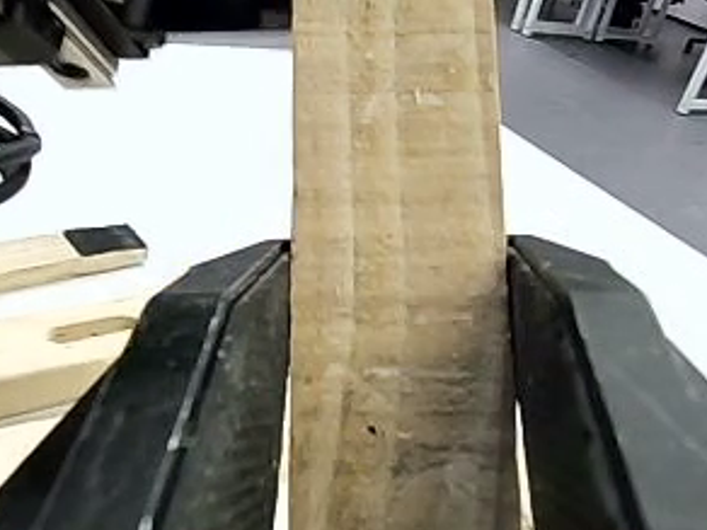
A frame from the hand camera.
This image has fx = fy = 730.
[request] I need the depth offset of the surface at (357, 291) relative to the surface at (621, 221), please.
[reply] -45.6 cm.
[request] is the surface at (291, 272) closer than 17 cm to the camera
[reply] Yes.
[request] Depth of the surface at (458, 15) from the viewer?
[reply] 10.3 cm.
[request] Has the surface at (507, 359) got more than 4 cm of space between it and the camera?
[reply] Yes.
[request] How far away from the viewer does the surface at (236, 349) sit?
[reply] 7.3 cm.
